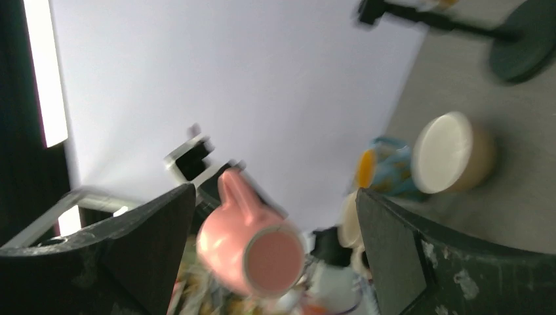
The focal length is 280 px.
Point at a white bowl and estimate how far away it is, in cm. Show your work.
Position in the image: (454, 151)
Edges: (413, 154), (494, 148)
Size in pixels = sqrt((494 - 413)^2 + (154 - 148)^2) = 81 px
Actual size ≈ 11.3 cm
Depth = focal length * actual size / size in pixels = 280 * 11.3 / 81 = 39.1 cm
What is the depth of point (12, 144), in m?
1.859
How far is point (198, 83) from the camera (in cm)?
78.6
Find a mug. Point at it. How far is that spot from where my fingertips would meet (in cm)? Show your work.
Where the fingertips would meet: pixel (273, 190), depth ≈ 14.9 cm
Mug: pixel (250, 245), depth ≈ 20.9 cm
Forward = object depth - fingertip depth = 20.9 - 14.9 = 6.0 cm
Right of the fingertips ≈ -1.9 cm
Down from the fingertips ≈ 4.8 cm
Straight-line distance = sqrt(forward^2 + right^2 + down^2) = sqrt(6.0^2 + (-1.9)^2 + 4.8^2) = 7.9 cm
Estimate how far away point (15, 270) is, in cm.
4.8
